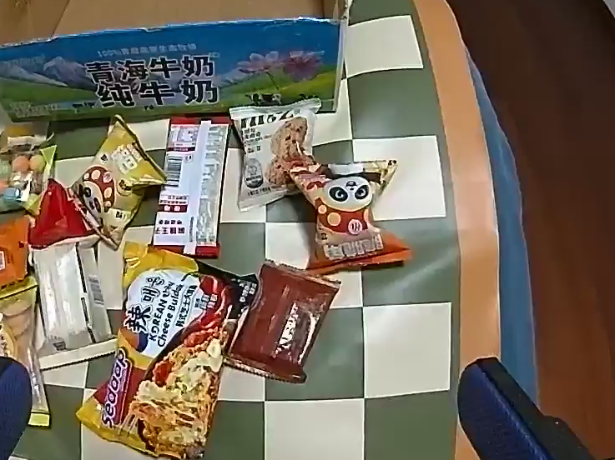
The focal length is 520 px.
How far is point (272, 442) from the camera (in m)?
0.377
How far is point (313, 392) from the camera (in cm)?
38.7
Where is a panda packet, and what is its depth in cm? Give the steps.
Location: (342, 191)
Opposite edges: (341, 163), (358, 266)
Size in pixels = sqrt((358 - 341)**2 + (266 - 163)**2) = 104 px
True size ~ 8.3 cm
Depth = focal length * true size / size in pixels = 520 * 8.3 / 104 = 41.5 cm
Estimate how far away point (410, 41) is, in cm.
47.7
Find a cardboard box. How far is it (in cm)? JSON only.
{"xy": [194, 7], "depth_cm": 56.2}
